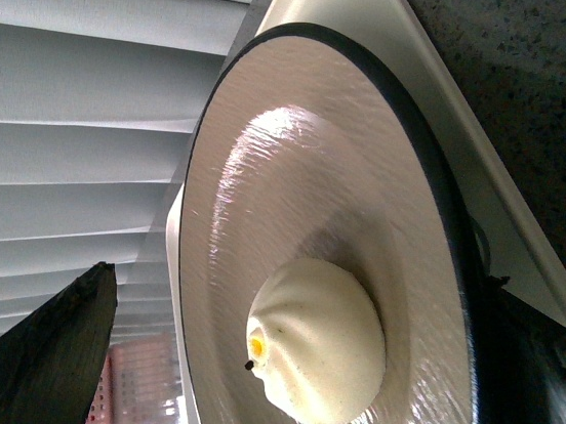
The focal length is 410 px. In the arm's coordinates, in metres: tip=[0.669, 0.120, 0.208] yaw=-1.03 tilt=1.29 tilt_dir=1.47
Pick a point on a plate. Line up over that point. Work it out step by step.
Plate: pixel (318, 162)
Where the gripper would land: (485, 266)
Gap right in the picture ≈ -0.055 m
Gap up in the picture ≈ 0.037 m
Picture right, in the arm's axes = (cos(yaw), sin(yaw)) = (cos(-1.03), sin(-1.03)) = (0.515, -0.857)
Picture up, in the arm's axes = (-sin(yaw), cos(yaw)) = (0.857, 0.515)
Move = gap right × picture right + gap up × picture up = -0.055 × (0.515, -0.857) + 0.037 × (0.857, 0.515) = (0.003, 0.066) m
New position = tip + move = (0.669, 0.120) + (0.003, 0.066) = (0.672, 0.186) m
Length of the move = √(0.003² + 0.066²) = 0.066 m
Already lined up (within 0.02 m)? 0.066 ≥ 0.02, so no
